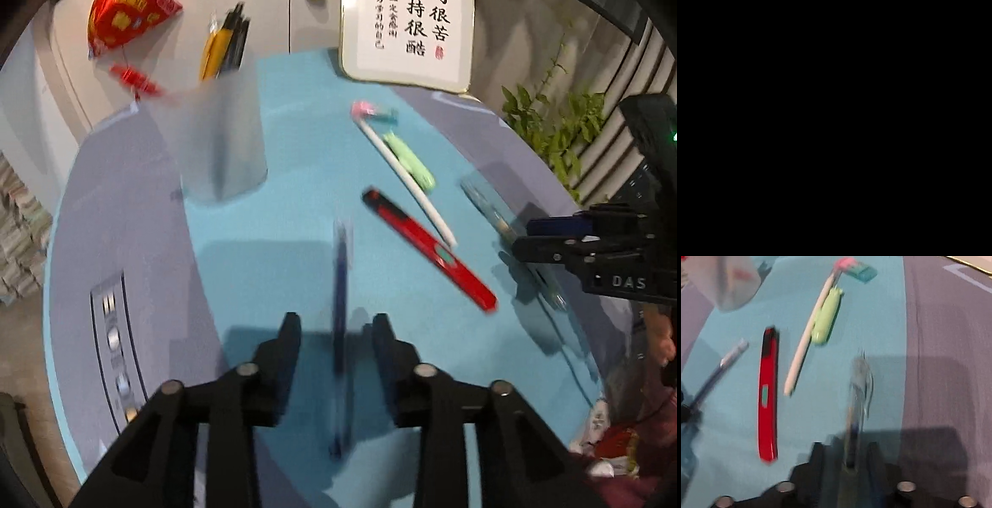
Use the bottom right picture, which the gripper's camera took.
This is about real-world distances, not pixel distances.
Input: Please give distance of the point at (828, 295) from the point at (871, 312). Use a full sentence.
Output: Taking depth into account, the point at (828, 295) and the point at (871, 312) are 50 millimetres apart.
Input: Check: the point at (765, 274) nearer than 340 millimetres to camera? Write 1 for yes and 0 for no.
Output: 1
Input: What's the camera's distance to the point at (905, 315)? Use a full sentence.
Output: As far as I can tell, the point at (905, 315) is 170 millimetres from the camera.
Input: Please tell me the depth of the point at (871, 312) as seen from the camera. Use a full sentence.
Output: In this image, the depth of the point at (871, 312) is roughly 178 millimetres.
